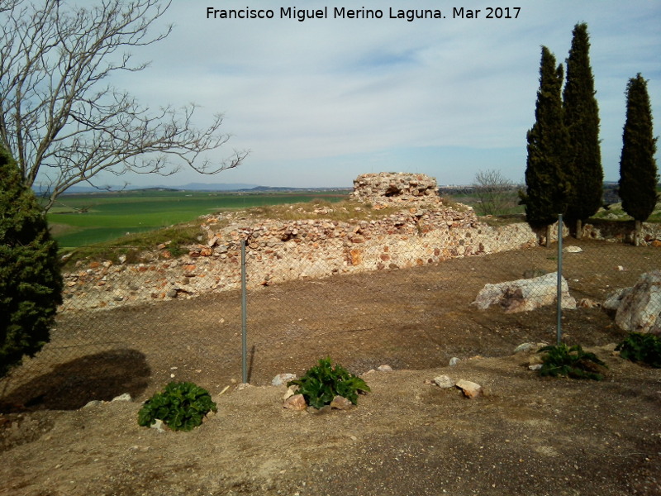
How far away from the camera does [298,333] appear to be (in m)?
8.12

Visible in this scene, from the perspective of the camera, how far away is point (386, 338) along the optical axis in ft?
25.3

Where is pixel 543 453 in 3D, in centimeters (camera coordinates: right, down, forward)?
(166, 160, 362)

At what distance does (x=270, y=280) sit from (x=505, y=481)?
972 cm

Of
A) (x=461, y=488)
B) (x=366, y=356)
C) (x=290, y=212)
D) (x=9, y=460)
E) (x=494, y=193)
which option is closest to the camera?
(x=461, y=488)

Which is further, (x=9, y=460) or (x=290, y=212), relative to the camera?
(x=290, y=212)

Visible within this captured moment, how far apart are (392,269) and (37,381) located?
10164 mm

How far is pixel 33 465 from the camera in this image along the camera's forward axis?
3.63 metres

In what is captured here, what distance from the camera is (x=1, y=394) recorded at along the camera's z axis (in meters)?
6.14

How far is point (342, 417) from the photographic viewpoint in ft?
14.4

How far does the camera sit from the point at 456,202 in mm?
18141

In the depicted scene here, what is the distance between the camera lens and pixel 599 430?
3.99 m

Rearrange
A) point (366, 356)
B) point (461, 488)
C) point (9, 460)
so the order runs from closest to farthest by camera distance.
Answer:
point (461, 488)
point (9, 460)
point (366, 356)

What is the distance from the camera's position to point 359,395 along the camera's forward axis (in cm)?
497

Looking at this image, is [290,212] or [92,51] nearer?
[92,51]

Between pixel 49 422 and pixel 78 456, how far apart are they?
0.99 meters

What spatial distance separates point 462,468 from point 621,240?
19716 millimetres

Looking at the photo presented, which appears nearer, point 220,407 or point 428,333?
point 220,407

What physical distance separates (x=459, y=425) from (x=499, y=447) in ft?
1.55

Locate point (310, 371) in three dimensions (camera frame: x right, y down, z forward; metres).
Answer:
(-0.21, 1.30, 4.88)

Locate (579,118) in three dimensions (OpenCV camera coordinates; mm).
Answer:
(10248, -5319, 19125)

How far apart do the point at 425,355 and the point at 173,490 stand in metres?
4.48

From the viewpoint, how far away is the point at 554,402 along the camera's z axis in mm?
4613
